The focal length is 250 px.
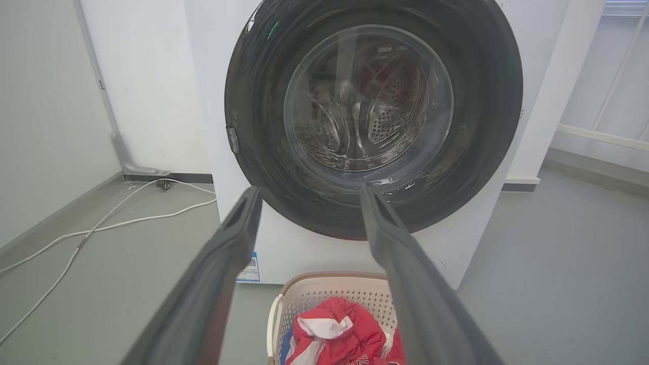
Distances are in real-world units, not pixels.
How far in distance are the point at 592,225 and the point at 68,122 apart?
2.063m

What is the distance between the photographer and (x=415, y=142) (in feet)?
1.713

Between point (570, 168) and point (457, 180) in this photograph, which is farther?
point (570, 168)

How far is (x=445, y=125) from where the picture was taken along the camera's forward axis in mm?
463

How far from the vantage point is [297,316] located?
19.17 inches

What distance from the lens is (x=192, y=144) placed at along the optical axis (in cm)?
111.2

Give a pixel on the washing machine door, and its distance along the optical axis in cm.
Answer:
[253,101], 41.8 cm

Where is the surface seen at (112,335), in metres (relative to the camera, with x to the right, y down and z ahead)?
(-0.488, 0.374, 0.554)

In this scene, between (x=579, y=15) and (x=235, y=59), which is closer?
(x=235, y=59)

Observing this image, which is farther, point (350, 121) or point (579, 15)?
point (579, 15)

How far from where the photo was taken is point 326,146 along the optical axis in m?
0.534

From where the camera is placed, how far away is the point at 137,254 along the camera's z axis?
0.787 metres

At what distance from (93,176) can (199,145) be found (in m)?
0.425

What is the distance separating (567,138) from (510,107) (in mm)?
1694

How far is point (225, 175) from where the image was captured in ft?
1.676

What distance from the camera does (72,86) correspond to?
2.851ft

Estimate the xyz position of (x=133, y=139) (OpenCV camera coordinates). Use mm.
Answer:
(-852, -166, 1103)

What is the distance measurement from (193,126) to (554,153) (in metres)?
2.071
